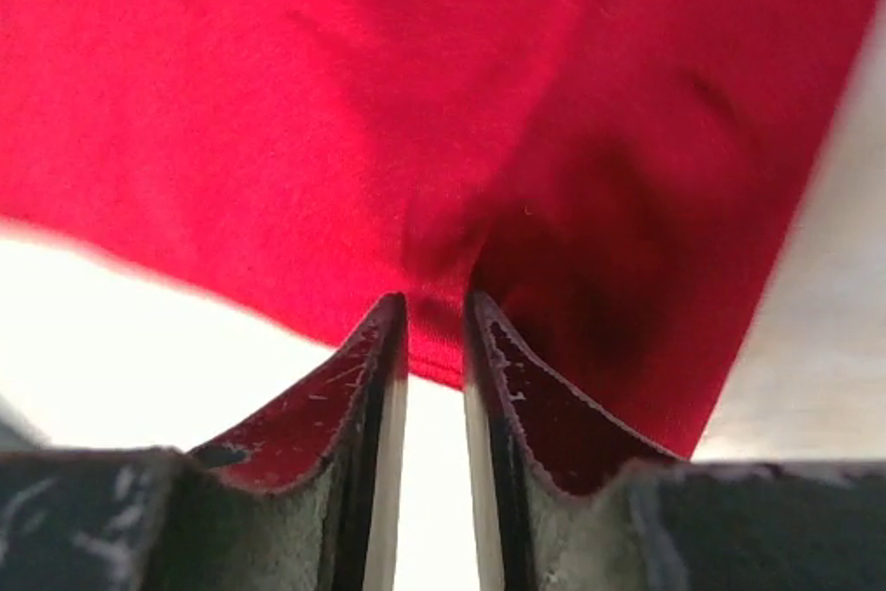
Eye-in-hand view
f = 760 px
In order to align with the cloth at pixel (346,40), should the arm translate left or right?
left
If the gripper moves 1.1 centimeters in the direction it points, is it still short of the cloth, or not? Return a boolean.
true
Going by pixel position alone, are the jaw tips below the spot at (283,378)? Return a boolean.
false
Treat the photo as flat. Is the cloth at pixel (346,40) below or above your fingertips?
above
